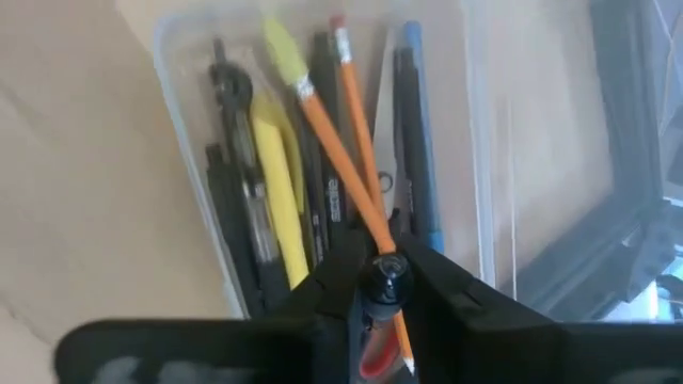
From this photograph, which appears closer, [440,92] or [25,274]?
[25,274]

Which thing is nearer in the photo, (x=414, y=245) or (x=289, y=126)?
(x=414, y=245)

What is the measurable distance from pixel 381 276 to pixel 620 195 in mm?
264

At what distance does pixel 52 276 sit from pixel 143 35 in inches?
3.71

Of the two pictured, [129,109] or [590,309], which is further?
[590,309]

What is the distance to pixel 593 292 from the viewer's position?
0.250 m

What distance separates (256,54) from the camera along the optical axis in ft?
0.455

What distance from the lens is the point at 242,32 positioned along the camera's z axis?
135 mm

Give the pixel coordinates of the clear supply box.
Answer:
(192, 128)

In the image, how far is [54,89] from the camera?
0.116 metres

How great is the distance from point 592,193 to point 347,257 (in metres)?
0.242

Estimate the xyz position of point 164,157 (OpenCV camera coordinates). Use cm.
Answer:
(-6.8, -1.3, 13.3)

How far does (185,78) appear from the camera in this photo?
0.130m

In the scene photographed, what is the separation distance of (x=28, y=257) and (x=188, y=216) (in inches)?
2.14

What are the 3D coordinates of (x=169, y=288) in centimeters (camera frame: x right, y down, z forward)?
(-7.1, 4.0, 14.3)

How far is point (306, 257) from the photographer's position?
151mm

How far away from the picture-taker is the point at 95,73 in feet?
0.391

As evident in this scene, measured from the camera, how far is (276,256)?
0.147 meters
